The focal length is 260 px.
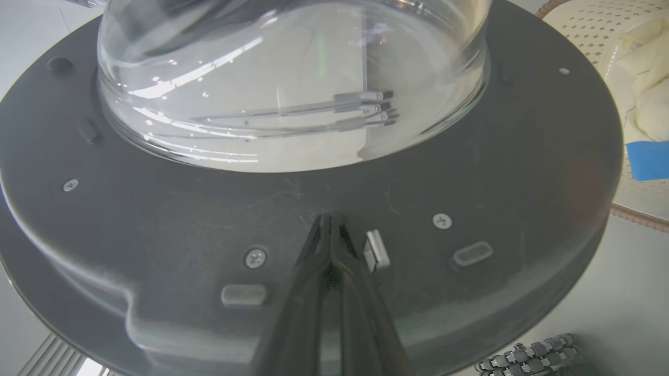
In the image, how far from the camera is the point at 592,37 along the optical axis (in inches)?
13.28

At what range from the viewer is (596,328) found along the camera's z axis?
419 millimetres

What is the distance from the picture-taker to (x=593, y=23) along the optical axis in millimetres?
318

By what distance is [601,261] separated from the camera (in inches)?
16.03

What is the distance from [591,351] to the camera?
1.400ft

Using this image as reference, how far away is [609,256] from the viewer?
0.40 meters

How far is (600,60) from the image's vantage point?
36.3 centimetres

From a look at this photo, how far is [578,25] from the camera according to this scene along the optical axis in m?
0.32

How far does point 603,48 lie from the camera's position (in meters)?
0.35
